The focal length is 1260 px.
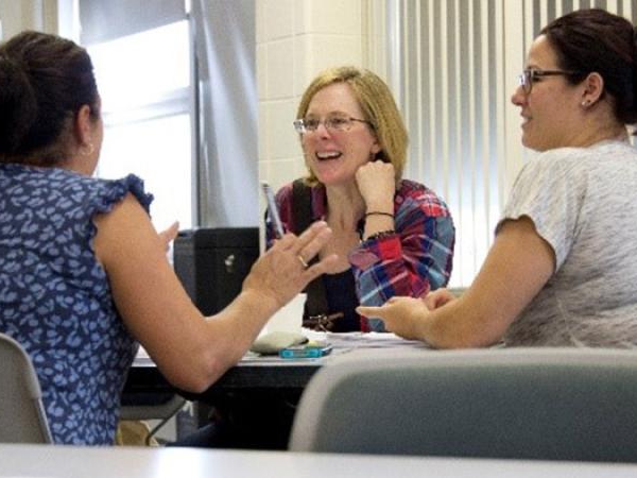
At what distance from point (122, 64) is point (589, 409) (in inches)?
249

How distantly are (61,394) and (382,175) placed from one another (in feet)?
4.32

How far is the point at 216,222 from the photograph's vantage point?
20.0 feet

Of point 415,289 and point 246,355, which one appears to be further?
point 415,289

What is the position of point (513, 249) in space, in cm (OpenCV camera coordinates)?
(32, 2, 205)

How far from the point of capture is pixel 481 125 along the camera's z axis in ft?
14.9

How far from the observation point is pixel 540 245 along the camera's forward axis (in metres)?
2.05

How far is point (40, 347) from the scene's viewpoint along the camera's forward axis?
6.25ft

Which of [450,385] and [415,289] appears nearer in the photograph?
[450,385]

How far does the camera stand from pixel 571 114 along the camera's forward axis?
2.31 m

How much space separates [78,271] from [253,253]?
3.08 metres

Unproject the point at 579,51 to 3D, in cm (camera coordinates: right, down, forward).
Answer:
(48, -34, 229)

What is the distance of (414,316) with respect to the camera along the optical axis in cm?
226

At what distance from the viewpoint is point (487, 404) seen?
1064 millimetres

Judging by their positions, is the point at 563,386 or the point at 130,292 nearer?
the point at 563,386

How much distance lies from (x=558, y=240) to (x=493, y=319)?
0.55ft

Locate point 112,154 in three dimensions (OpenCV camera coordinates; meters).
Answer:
(-1.19, -0.49, 7.30)

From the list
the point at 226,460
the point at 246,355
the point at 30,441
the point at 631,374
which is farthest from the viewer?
the point at 246,355

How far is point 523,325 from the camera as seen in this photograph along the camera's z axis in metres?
2.18

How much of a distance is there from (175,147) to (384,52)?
189cm

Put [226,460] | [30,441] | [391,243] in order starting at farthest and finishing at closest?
[391,243] > [30,441] > [226,460]

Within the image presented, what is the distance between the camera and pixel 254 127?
18.8ft

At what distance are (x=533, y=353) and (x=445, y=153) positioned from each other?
3665 mm
